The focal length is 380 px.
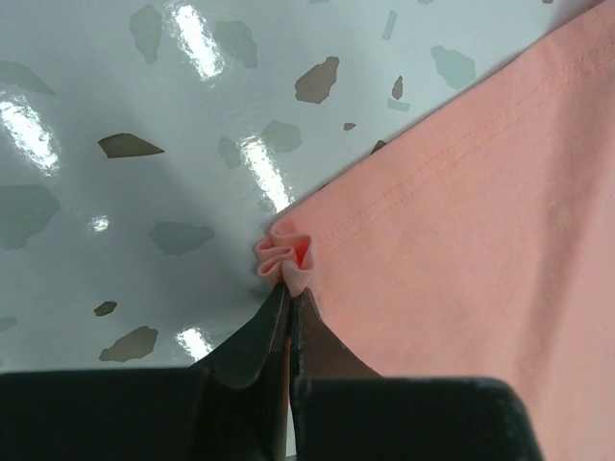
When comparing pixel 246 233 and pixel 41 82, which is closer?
pixel 41 82

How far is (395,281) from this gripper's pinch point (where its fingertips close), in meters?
0.05

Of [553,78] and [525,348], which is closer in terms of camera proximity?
[553,78]

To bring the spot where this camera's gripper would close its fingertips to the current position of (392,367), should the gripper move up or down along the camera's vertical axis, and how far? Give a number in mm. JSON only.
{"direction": "down", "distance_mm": 43}

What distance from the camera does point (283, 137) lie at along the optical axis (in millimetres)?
137

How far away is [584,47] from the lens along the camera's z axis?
0.17 m

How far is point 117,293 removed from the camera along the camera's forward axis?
0.13m

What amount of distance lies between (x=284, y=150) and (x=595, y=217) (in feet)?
0.59

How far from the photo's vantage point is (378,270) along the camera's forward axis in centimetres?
16.9

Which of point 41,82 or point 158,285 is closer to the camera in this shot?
point 41,82

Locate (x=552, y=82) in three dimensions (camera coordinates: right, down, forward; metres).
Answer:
(0.112, -0.071, 0.173)

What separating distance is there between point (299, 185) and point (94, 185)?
0.07 meters

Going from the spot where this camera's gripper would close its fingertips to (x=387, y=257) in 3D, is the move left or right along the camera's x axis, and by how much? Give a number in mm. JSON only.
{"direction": "right", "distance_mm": 41}

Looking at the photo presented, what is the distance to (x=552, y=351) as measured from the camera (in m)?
0.23

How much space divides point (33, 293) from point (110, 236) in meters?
0.03

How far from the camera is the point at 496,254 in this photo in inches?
7.53

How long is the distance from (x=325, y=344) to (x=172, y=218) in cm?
7.3

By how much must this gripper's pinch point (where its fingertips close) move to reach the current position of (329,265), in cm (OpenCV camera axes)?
(1.5, -1.1, 1.2)

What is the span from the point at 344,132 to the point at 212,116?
5.0 centimetres

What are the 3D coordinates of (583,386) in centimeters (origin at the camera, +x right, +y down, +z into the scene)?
(18.8, 10.7, 25.8)

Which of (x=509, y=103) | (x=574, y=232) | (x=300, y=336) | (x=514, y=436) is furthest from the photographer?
(x=574, y=232)

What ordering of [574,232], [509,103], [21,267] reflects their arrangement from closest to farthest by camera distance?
[21,267], [509,103], [574,232]

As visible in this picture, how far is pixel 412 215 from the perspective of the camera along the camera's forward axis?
0.17 meters

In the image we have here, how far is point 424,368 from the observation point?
0.20 m

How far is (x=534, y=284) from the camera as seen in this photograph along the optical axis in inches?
8.15

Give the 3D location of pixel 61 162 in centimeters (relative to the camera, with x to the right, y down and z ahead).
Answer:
(-7.8, -2.2, 11.4)

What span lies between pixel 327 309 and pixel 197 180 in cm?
7.9
